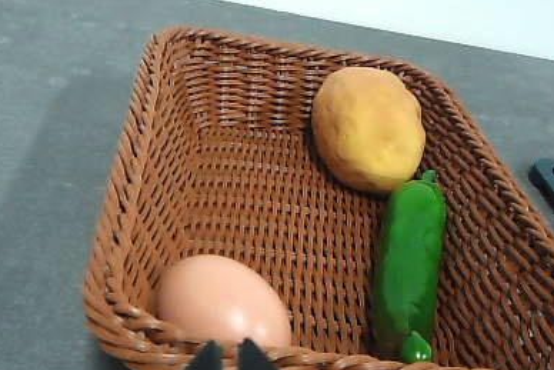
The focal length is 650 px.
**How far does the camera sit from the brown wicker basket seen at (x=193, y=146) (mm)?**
about 403 millimeters

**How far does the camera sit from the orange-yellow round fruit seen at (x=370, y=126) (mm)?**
about 367 millimeters

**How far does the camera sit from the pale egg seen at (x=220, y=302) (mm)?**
about 238 millimeters

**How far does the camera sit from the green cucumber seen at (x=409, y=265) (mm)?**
about 299 millimeters

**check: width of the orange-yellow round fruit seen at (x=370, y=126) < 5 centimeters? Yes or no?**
no

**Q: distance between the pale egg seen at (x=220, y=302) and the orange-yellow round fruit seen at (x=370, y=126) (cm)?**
about 17.3 centimeters

